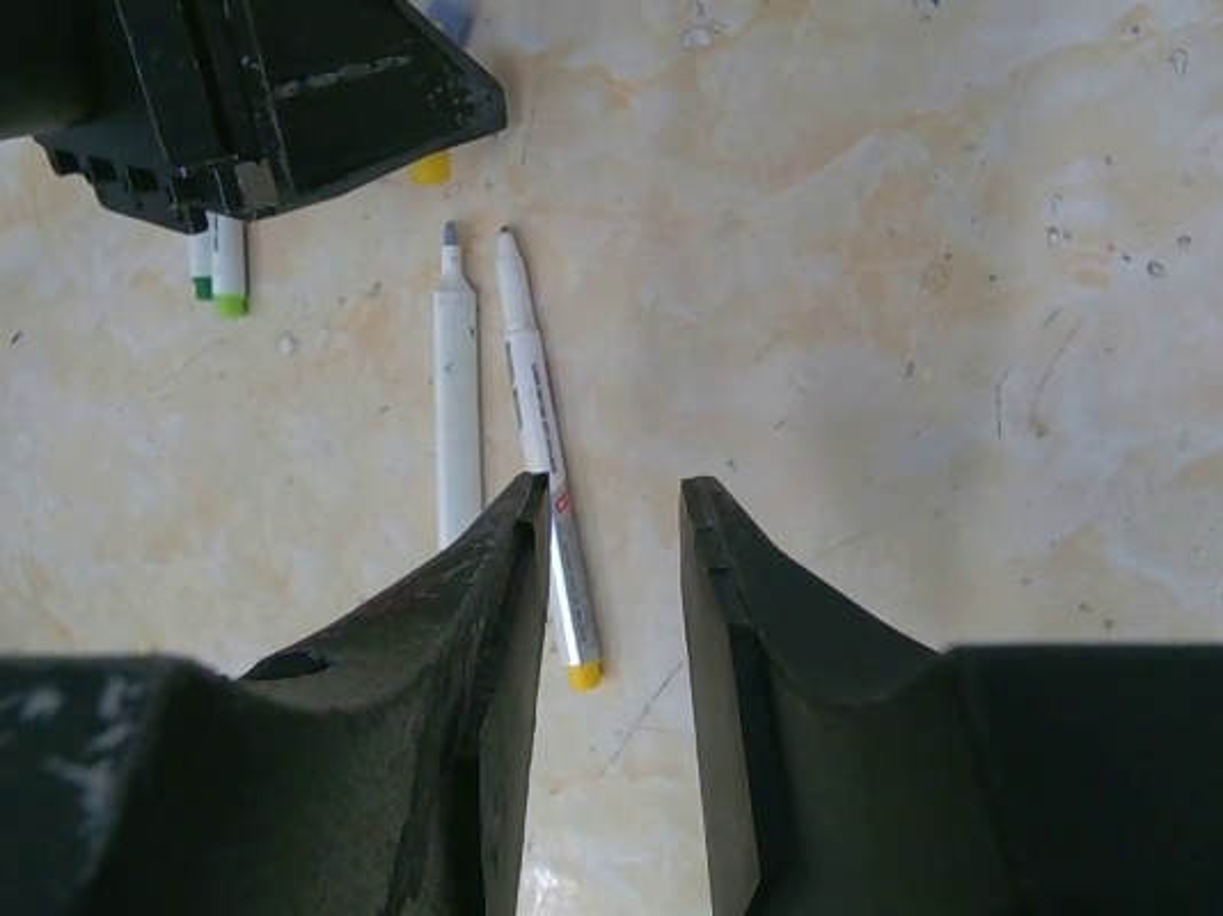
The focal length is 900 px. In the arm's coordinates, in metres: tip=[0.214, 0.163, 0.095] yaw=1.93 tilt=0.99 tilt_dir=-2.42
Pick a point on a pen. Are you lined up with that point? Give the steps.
Pen: at (521, 333)
Going straight down, the gripper lands at: (784, 462)
Error right in the picture ≈ -0.073 m
Error up in the picture ≈ 0.034 m
Picture right, in the arm's axes = (cos(yaw), sin(yaw)) = (cos(1.93), sin(1.93)) = (-0.352, 0.936)
Picture up, in the arm's axes = (-sin(yaw), cos(yaw)) = (-0.936, -0.352)
Move = error right * picture right + error up * picture up = -0.073 * (-0.352, 0.936) + 0.034 * (-0.936, -0.352) = (-0.006, -0.080) m
Goal = tip + move = (0.214, 0.163) + (-0.006, -0.080) = (0.208, 0.083) m
Length of the move = sqrt((-0.006)^2 + (-0.080)^2) = 0.080 m
Lined up (within 0.02 m)? 0.080 >= 0.02, so no
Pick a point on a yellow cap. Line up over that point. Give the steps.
Yellow cap: at (587, 674)
Going straight down, the gripper lands at: (784, 462)
Error right in the picture ≈ -0.053 m
Error up in the picture ≈ -0.059 m
Picture right, in the arm's axes = (cos(yaw), sin(yaw)) = (cos(1.93), sin(1.93)) = (-0.352, 0.936)
Picture up, in the arm's axes = (-sin(yaw), cos(yaw)) = (-0.936, -0.352)
Move = error right * picture right + error up * picture up = -0.053 * (-0.352, 0.936) + (-0.059) * (-0.936, -0.352) = (0.074, -0.029) m
Goal = tip + move = (0.214, 0.163) + (0.074, -0.029) = (0.288, 0.134) m
Length of the move = sqrt(0.074^2 + (-0.029)^2) = 0.079 m
Already lined up (within 0.02 m)? 0.079 >= 0.02, so no
